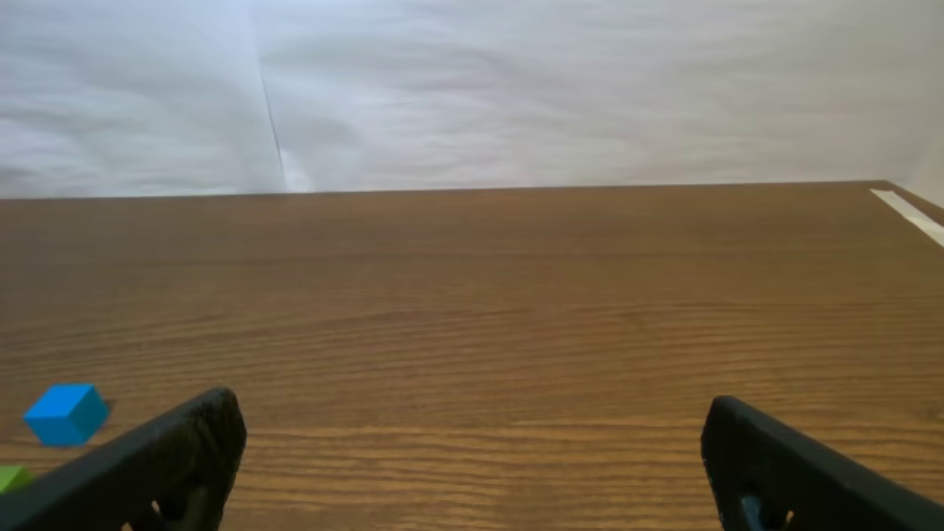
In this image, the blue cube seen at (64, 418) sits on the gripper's left.
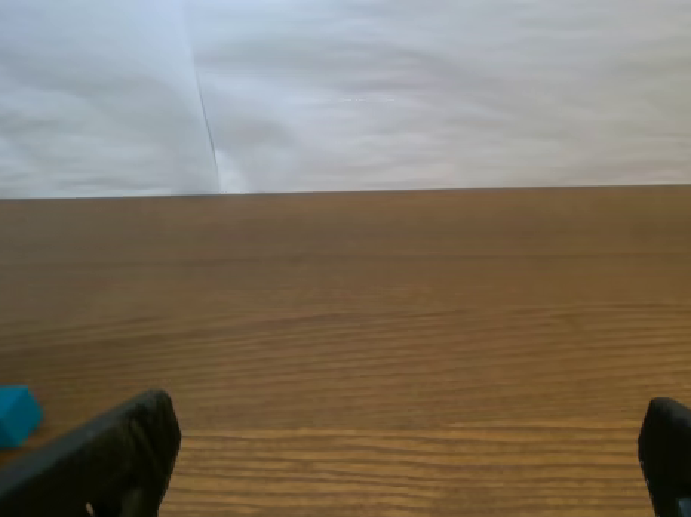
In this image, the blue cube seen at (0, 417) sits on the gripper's left.
